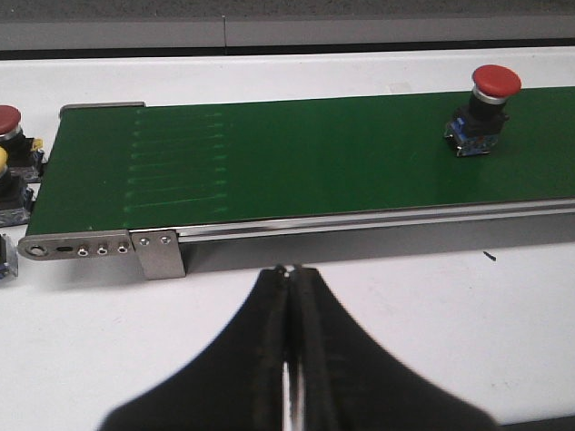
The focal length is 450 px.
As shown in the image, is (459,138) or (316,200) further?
(459,138)

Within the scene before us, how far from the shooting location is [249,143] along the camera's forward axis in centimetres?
41.1

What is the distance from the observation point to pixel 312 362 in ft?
0.234

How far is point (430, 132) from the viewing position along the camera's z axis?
0.430 metres

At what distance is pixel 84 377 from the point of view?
0.347 metres

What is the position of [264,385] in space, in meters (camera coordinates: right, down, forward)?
(-0.003, 0.023, 0.063)

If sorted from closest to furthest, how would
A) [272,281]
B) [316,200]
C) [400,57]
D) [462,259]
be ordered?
[272,281] < [316,200] < [462,259] < [400,57]

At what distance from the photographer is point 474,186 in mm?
389

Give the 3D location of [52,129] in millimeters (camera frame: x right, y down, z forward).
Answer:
(-268, -98, 511)

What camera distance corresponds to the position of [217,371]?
0.067 metres

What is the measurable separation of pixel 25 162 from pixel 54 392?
8.84 inches

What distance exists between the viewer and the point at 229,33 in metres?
0.602

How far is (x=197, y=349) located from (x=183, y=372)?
31.5 cm

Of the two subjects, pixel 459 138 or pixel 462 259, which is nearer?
pixel 459 138

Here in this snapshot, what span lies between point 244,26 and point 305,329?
58.6 centimetres

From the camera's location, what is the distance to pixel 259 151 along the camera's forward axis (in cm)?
40.5

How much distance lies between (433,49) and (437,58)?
0.025m

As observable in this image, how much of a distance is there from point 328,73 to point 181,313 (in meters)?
0.385

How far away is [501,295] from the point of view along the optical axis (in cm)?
41.0

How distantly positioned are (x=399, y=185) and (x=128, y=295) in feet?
0.825

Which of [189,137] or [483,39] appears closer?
[189,137]

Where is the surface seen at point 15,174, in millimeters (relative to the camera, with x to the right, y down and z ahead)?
(-269, -41, 447)

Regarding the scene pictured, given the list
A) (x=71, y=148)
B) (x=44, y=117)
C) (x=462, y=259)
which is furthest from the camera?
(x=44, y=117)
